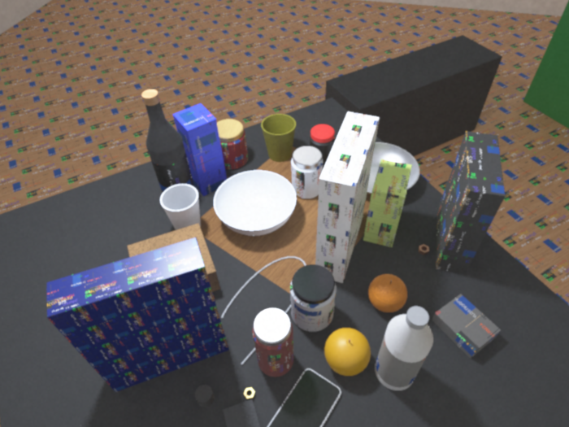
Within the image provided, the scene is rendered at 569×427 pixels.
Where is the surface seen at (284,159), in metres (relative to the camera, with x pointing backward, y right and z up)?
(-1.117, -0.001, 0.144)

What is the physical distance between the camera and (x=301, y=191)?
3.314 ft

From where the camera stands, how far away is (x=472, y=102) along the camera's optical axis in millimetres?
2320

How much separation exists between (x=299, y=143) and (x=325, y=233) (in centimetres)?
46.2

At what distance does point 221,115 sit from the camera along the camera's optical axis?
270.4 centimetres

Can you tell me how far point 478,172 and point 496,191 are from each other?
0.160 ft

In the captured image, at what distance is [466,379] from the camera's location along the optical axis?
2.424 feet

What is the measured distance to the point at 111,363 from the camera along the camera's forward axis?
2.203 ft

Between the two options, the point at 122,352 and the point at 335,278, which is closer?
the point at 122,352

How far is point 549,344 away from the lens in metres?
0.776

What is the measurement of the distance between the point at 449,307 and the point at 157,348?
1.731ft

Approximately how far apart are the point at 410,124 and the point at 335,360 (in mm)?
1714

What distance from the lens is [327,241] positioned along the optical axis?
31.07 inches

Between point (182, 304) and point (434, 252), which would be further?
point (434, 252)

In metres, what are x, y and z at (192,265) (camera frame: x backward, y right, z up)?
(-0.584, -0.127, -0.071)

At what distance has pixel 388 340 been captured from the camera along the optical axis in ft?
2.119

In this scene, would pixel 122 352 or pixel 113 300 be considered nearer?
pixel 113 300
